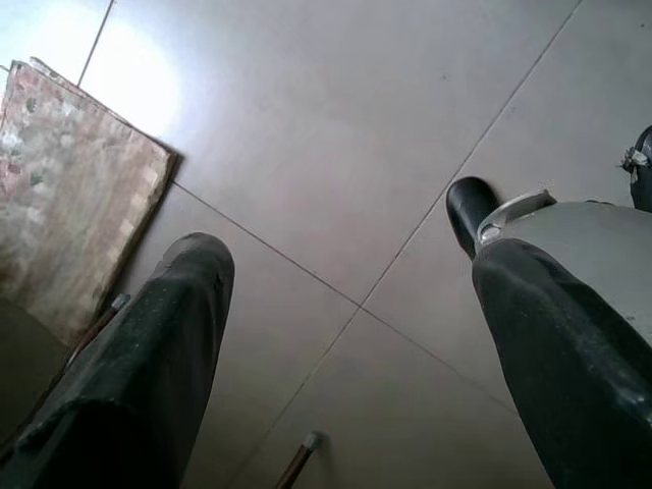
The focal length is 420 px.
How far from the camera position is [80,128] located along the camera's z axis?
0.666 meters

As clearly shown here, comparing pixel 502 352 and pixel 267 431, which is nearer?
pixel 502 352

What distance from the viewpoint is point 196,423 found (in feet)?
0.250

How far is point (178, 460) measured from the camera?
6.8 centimetres

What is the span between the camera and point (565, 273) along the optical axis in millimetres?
76

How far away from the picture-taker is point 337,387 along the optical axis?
2.309ft

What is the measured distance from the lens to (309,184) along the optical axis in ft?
2.077

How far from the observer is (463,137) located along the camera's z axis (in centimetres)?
58.6

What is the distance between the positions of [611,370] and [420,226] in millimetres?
576

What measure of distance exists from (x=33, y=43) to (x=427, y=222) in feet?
2.245

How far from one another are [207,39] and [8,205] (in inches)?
18.19

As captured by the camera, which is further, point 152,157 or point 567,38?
point 152,157

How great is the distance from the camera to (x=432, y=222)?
0.619m

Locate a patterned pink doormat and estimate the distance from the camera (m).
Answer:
(71,173), 0.686 m

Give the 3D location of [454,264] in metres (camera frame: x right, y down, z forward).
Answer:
(0.192, 0.030, 0.627)

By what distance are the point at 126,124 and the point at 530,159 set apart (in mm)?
614

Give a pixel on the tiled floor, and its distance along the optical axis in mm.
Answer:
[336,131], 608 mm

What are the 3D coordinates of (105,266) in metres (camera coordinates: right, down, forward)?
(-0.385, 0.037, 0.711)

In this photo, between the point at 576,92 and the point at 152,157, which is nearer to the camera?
the point at 576,92
